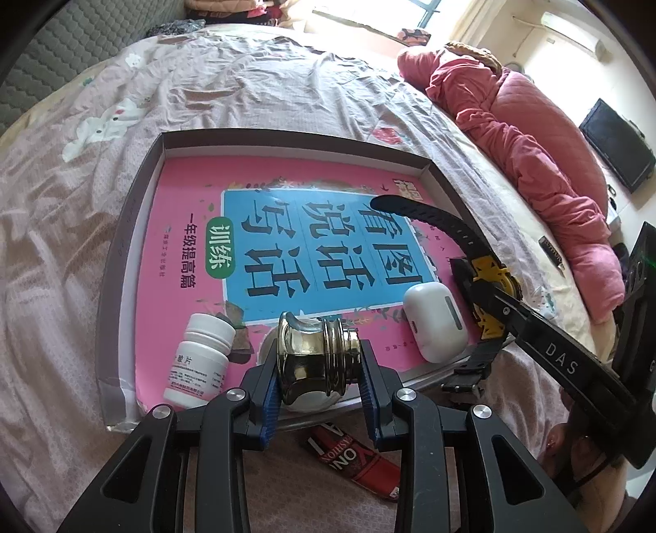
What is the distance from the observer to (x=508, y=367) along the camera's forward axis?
184 millimetres

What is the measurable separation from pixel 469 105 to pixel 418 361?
0.84 m

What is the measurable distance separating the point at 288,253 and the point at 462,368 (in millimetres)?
138

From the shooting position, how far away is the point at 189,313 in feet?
0.43

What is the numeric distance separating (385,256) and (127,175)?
0.24m

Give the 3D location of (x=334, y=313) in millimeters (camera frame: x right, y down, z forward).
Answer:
(7, 21, 161)

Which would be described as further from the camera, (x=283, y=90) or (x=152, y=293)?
(x=283, y=90)

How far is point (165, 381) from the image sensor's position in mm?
108

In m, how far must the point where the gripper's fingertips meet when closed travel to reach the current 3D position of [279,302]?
0.04

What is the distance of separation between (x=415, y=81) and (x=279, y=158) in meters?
0.91

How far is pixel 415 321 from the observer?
0.535ft

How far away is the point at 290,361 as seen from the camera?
92mm

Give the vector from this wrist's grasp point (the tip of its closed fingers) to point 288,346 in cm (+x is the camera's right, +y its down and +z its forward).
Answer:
(-1.3, -1.0, -3.6)

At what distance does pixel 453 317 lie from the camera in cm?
16.2

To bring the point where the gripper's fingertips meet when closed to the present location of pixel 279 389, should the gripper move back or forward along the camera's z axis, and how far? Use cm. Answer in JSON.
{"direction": "back", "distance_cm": 4.0}

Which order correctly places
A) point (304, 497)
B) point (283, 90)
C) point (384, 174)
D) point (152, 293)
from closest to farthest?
point (304, 497) → point (152, 293) → point (384, 174) → point (283, 90)

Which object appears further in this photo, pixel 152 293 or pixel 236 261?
pixel 236 261

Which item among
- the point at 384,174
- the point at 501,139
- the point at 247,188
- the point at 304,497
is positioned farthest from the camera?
the point at 501,139

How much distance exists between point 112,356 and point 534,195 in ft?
2.79

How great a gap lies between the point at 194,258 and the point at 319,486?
16.0 centimetres

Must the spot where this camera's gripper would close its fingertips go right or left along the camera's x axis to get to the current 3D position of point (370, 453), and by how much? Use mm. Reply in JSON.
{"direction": "right", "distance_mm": 29}

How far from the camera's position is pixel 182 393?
3.48 inches

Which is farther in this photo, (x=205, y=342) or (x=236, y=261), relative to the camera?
(x=236, y=261)

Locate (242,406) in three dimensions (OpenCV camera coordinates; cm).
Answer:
(-2.6, 4.0, 7.1)

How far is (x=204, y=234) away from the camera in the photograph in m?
0.16

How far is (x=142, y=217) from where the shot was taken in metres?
0.14

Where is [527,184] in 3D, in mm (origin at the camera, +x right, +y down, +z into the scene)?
(568, -271, 496)
